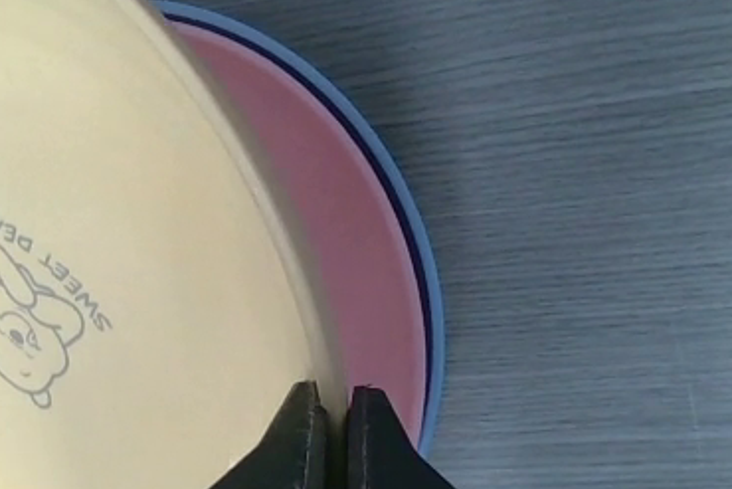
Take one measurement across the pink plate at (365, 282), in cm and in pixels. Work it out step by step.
Real size: about 11.5 cm
Opposite edges: (249, 27), (437, 411)
Size in the image = sqrt((437 - 249)^2 + (411 - 27)^2) = 428 px
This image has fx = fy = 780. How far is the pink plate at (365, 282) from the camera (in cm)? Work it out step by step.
Distance from the camera = focal length * real size / size in the image = 780 * 11.5 / 428 = 21.0 cm
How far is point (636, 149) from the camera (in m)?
0.230
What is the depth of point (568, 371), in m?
0.242
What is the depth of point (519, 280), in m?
0.242
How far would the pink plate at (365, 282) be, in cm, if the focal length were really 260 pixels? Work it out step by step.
Distance from the camera = focal length * real size / size in the image = 260 * 11.5 / 428 = 7.0 cm
